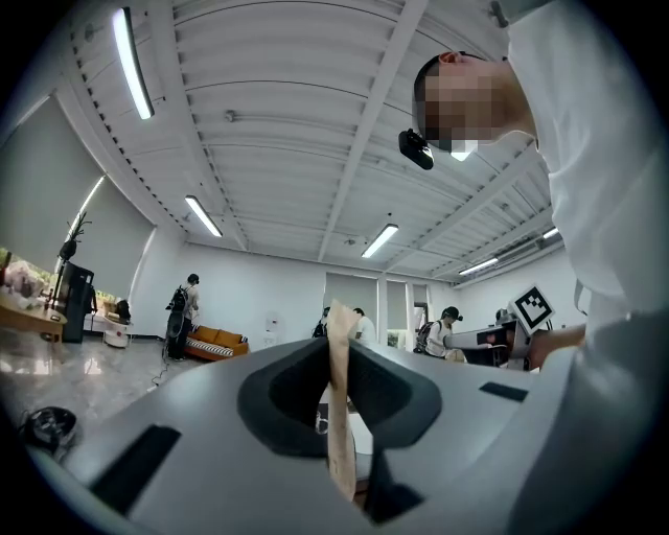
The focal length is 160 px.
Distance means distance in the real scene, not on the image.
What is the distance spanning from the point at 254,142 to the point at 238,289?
3.165 meters

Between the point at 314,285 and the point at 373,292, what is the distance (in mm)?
1639

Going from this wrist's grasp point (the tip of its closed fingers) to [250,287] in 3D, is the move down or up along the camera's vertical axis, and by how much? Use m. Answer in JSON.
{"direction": "down", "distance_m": 0.483}

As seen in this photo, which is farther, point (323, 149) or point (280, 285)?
point (280, 285)

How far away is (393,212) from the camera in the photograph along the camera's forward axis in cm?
237.8

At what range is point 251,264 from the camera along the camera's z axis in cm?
371.4

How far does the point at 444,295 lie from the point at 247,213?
19.701 ft

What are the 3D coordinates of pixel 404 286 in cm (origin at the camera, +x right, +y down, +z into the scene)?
(210.1, 64.5, 454.3)

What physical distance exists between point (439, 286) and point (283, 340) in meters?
4.975

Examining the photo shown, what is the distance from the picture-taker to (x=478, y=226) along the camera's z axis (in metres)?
2.335

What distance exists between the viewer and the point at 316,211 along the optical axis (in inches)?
98.75

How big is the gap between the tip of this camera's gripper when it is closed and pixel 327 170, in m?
2.061

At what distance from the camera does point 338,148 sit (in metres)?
1.484

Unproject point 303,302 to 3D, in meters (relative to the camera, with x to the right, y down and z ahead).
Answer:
(-0.747, 0.886, 3.689)

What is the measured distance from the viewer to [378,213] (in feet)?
8.009

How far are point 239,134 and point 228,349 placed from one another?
3.420 metres

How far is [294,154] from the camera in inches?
61.30

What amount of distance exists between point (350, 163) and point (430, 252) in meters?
2.793

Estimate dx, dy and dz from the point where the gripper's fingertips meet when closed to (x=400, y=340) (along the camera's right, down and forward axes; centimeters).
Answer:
(185.0, 204.7, 390.1)

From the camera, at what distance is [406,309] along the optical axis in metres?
4.313

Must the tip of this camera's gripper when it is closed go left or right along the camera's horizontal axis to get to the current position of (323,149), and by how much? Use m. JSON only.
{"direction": "left", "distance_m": 0.132}

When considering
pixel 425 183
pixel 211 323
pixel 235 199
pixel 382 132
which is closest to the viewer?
pixel 382 132

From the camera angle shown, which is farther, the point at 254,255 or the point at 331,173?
the point at 254,255

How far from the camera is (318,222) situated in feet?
9.099

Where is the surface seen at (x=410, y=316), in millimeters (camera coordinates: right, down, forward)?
(2210, 1482, 4252)

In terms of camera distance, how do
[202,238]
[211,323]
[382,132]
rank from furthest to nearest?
[202,238]
[211,323]
[382,132]

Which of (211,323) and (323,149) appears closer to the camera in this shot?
(323,149)
